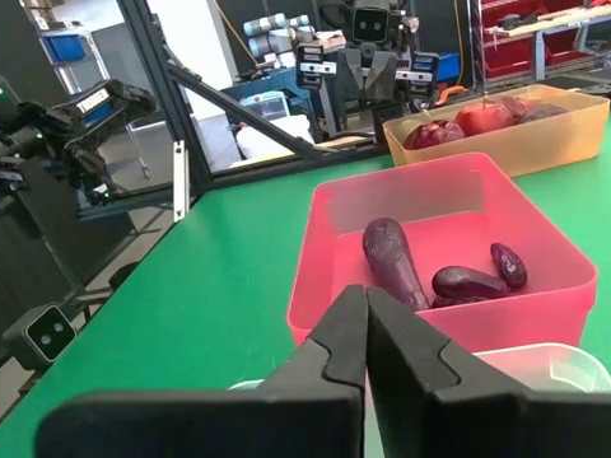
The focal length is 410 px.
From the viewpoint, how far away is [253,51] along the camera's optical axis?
9.368ft

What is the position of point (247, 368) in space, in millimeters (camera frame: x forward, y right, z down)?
(328, -45, 110)

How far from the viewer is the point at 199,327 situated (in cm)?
39.7

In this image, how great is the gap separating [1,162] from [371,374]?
0.711 metres

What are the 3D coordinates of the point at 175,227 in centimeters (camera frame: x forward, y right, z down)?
(67.1, -20.7, -0.3)

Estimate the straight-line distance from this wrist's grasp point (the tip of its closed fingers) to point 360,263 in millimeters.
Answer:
314

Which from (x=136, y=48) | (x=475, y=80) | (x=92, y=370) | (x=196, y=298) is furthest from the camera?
(x=475, y=80)

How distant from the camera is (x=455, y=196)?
450 mm

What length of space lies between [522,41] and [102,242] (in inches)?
143.95

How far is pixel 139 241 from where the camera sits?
3.244m

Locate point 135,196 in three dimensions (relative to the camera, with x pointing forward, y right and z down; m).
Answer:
(0.856, -0.343, -0.066)

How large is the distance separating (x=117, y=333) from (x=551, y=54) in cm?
390.0

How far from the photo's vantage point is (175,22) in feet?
11.463

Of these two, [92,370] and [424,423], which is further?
[92,370]

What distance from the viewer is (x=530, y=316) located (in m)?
0.223

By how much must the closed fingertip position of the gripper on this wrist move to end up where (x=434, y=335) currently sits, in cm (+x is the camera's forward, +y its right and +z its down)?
(-3.3, 0.7, 0.0)

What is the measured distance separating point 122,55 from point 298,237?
13.496 ft

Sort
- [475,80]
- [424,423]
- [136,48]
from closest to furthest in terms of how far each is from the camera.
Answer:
1. [424,423]
2. [136,48]
3. [475,80]

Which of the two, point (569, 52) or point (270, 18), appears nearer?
point (270, 18)

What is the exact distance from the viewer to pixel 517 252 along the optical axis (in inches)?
13.57

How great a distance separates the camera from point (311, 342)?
0.072 metres

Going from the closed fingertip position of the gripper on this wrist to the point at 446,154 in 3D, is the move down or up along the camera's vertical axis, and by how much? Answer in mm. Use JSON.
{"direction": "up", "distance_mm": 107}

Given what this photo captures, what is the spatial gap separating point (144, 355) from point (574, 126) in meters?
0.532

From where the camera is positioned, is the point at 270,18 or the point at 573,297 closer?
the point at 573,297

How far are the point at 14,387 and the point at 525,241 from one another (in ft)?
7.444

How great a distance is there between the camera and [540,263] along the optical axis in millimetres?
297

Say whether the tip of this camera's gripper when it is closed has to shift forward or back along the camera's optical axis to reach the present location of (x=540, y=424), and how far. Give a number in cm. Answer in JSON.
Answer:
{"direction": "back", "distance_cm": 7.4}
